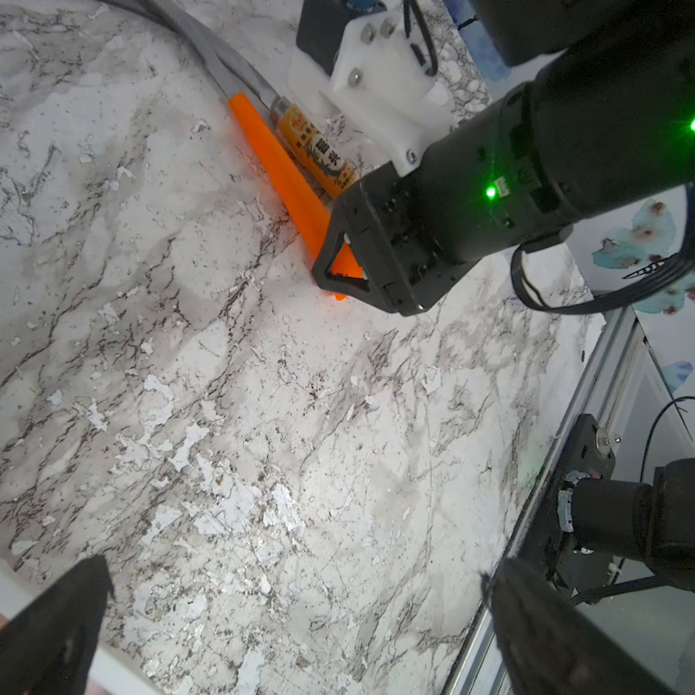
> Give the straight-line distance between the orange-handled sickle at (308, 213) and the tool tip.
0.220m
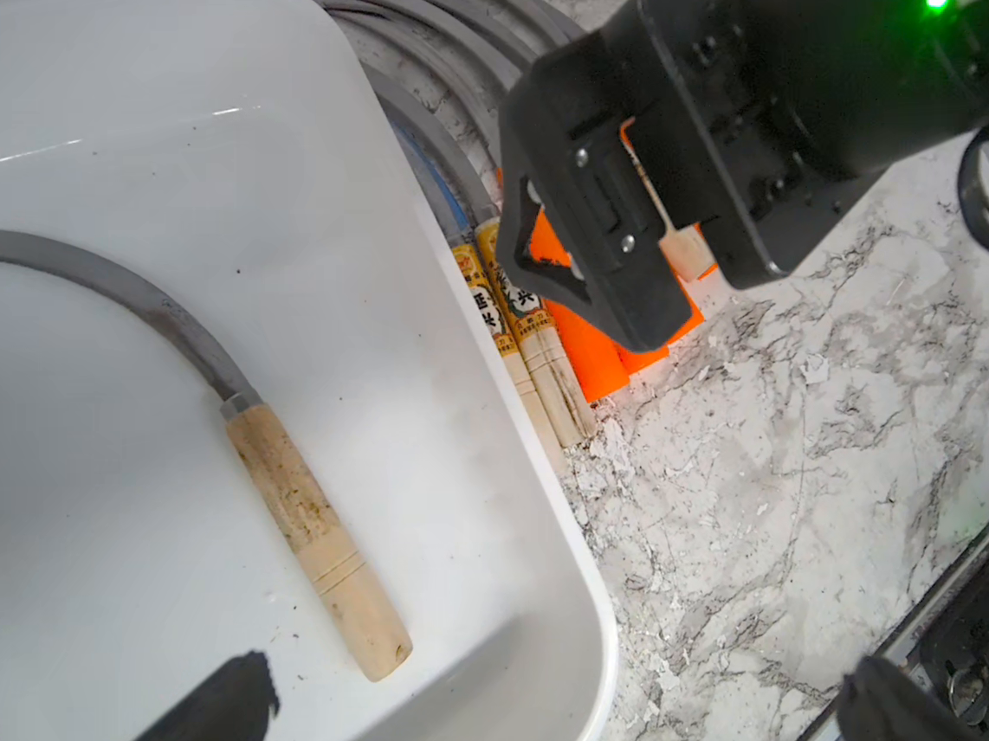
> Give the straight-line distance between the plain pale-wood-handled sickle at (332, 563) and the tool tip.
0.196m
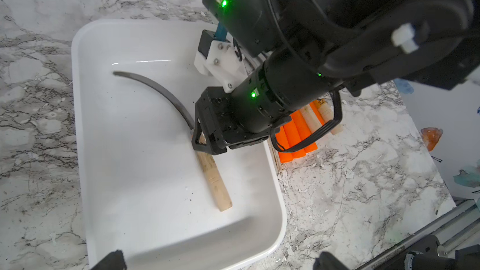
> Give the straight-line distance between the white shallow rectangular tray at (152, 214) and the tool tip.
0.224m
